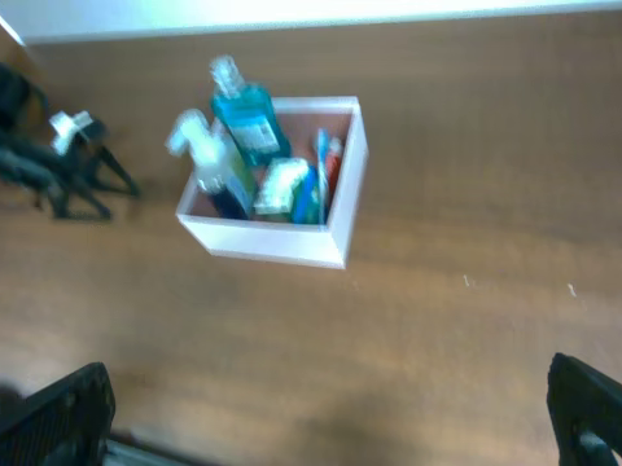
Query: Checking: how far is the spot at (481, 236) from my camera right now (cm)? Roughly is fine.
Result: Roughly 50 centimetres from the viewpoint.
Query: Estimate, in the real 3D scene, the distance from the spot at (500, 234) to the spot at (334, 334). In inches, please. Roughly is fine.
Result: Somewhere around 9 inches.
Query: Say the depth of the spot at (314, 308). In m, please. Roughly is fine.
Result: About 0.51 metres.
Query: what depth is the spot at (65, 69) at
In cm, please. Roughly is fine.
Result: About 92 centimetres.
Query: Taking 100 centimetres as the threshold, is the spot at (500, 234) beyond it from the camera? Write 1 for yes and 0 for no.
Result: 0
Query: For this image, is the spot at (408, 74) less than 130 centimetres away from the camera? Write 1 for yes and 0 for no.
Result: 1
